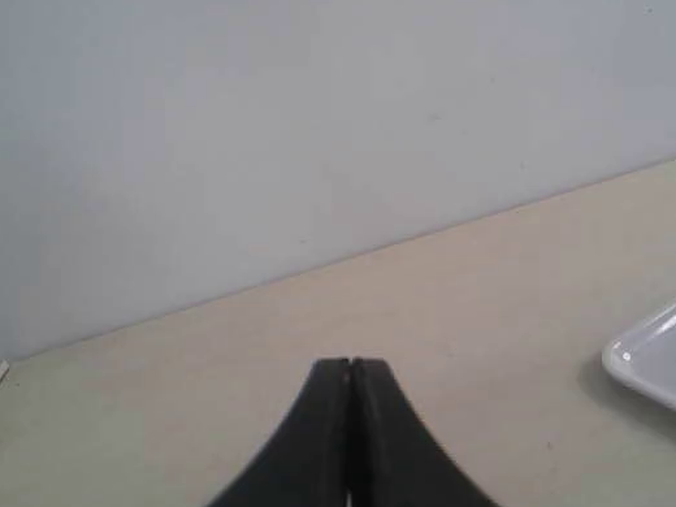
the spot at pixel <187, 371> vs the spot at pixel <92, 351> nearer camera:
The spot at pixel <187, 371>
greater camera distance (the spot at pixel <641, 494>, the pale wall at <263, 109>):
The pale wall at <263, 109>
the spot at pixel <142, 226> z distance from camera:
675 mm
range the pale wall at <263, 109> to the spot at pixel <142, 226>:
179 mm
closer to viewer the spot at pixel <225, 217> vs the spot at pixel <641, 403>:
The spot at pixel <641, 403>
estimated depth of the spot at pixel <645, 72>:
648 mm
